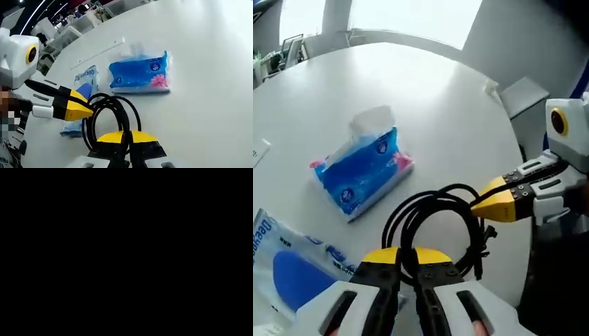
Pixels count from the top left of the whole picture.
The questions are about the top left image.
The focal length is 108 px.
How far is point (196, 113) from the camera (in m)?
0.160
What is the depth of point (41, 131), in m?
0.328
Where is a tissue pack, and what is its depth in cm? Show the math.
Position in the image: (140, 73)
Edge pixels: (138, 57), (140, 93)
Apparent size = √((140 − 138)² + (93 − 57)²) = 36 px
Physical size ≈ 7.7 cm
Distance from the camera = focal length × physical size ÷ apparent size = 108 × 7.7 ÷ 36 = 23.1 cm
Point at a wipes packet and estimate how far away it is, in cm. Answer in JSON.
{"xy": [86, 86], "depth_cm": 32.2}
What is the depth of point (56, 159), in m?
0.216
